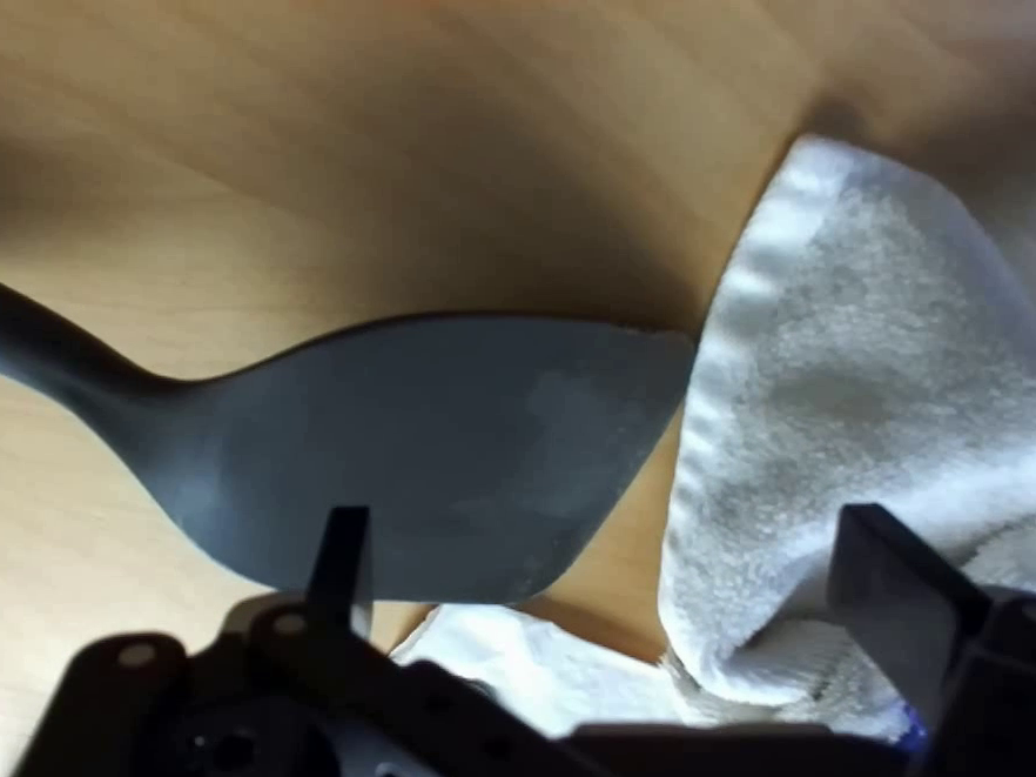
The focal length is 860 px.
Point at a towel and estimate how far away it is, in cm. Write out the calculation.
Position in the image: (890, 392)
Edges: (670, 642), (1015, 280)
Span in the image = √((1015 − 670)² + (642 − 280)²) = 500 px
Physical span ≈ 11.0 cm
Distance from the camera = focal length × physical span / span in the image = 860 × 11.0 / 500 = 18.9 cm
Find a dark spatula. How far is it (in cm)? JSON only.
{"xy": [468, 421], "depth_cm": 19.1}
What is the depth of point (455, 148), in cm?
17.8
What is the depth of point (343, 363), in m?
0.164
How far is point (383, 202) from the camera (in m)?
0.184
